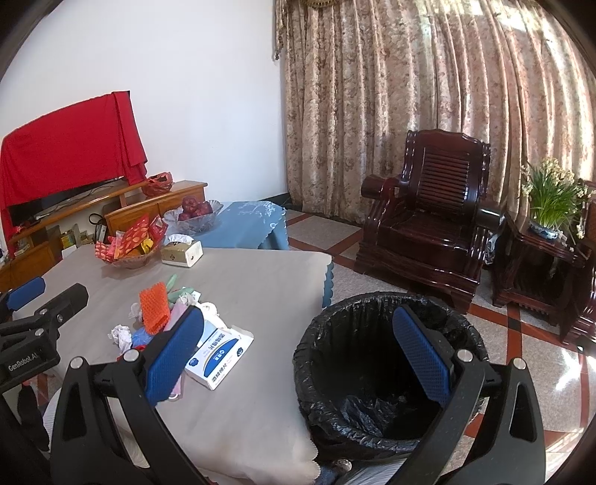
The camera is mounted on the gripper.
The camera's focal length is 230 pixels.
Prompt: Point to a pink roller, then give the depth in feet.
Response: Can't see any pink roller.

Prompt: Relative to the camera, is the box at 220,353 nearer than point 366,58?
Response: Yes.

Prompt: What is the depth value of the dark wooden armchair at 428,220 in feet? Digits only.
Response: 4.5

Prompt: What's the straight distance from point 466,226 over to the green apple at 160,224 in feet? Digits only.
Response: Not in the image.

Prompt: Point to a black-lined trash bin, then give the depth in feet.
Response: 387,373, 1.5 ft

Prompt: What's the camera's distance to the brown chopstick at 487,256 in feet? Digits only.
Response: Not in view.

